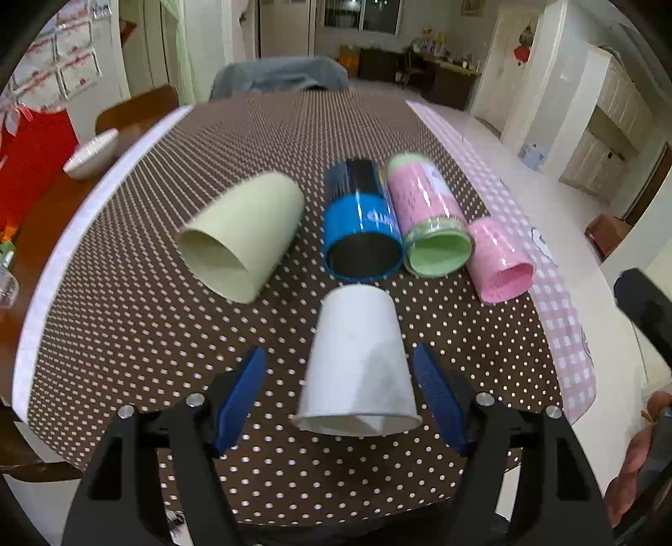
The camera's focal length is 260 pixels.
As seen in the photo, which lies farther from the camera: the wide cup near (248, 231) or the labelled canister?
The labelled canister sits farther back.
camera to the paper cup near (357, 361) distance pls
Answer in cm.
It's about 13 centimeters away.
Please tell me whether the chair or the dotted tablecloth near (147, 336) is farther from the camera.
Probably the chair.
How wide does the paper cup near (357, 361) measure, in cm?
roughly 6 centimeters
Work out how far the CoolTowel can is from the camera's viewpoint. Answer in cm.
Estimated at 18 centimeters.
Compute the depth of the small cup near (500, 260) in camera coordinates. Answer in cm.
19 centimeters.
